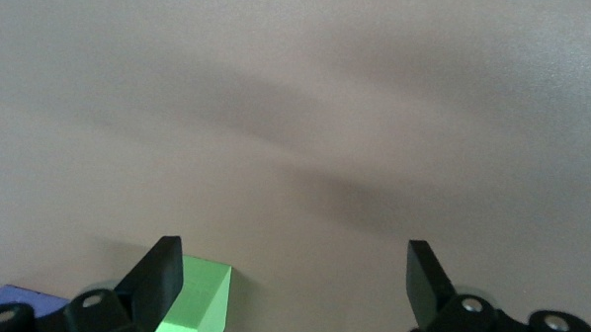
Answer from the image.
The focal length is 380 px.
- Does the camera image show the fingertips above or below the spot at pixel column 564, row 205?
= Below
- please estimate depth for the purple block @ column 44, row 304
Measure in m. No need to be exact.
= 0.31
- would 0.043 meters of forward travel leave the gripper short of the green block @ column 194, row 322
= Yes
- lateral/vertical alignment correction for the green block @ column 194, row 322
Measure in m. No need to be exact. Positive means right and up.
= [-0.07, -0.07]
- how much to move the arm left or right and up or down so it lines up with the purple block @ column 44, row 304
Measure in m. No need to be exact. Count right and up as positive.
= [-0.21, -0.10]
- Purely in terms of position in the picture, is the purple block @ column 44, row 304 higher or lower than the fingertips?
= Lower
